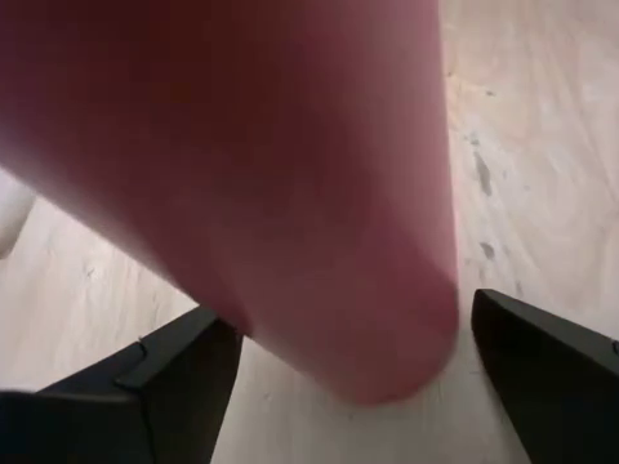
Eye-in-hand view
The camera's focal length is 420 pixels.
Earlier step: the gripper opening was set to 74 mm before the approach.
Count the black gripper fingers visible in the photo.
two
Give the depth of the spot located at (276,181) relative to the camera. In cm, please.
4.7
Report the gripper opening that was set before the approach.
74 mm
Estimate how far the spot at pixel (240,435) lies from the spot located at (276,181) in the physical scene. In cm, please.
9.6
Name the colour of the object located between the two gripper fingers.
dark pink or red
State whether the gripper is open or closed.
open
